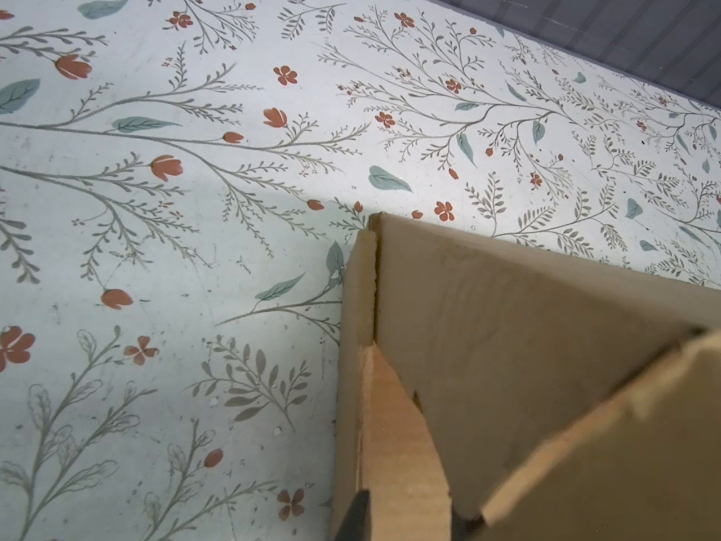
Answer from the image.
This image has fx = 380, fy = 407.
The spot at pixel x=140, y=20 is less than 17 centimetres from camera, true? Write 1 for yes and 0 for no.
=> 0
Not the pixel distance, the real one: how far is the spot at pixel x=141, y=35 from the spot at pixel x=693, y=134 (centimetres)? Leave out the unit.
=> 59.7
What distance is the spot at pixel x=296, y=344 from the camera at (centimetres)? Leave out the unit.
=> 20.3
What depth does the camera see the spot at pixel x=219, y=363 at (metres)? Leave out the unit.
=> 0.190
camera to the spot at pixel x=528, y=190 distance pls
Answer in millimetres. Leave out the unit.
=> 308
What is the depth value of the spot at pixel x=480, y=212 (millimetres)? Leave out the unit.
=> 282
